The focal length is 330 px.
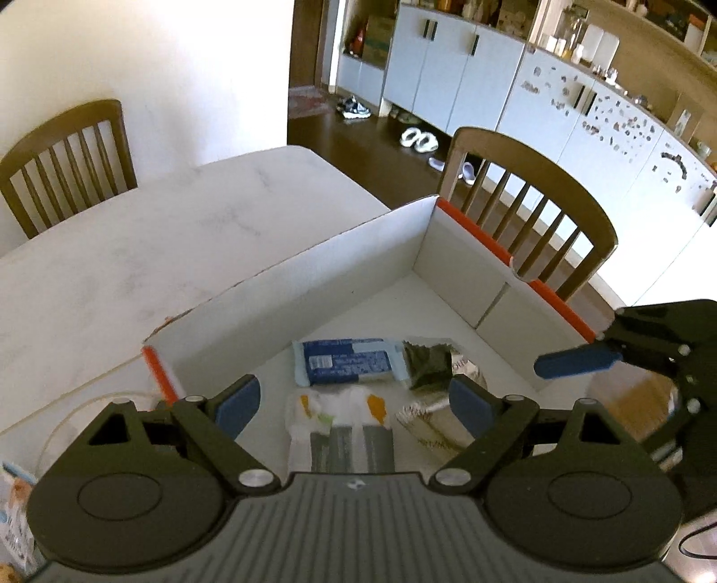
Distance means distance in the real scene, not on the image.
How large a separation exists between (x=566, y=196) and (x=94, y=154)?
1282 millimetres

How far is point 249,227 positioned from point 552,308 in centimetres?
34.6

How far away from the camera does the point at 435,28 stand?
5.062 ft

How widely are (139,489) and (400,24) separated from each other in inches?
100.25

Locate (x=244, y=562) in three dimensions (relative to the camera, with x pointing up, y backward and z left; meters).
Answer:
(-0.037, -0.035, 0.016)

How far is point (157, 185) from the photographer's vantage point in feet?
1.403

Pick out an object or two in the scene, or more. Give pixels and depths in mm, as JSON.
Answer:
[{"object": "white table", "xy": [135, 269], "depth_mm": 334}]

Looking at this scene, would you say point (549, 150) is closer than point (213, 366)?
No

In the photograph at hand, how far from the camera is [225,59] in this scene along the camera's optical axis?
2.702 ft

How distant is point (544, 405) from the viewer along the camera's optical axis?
0.957 ft

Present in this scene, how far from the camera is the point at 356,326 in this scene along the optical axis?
1.077 ft

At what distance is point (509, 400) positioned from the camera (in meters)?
0.101

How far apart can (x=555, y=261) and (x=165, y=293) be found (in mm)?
770

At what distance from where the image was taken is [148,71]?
0.692 meters

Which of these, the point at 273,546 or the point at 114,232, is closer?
the point at 273,546

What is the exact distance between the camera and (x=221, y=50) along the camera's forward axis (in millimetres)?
788

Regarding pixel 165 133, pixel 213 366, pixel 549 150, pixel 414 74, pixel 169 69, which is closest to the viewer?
pixel 213 366

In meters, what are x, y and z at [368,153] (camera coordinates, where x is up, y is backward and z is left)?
(0.931, -2.017, -0.086)
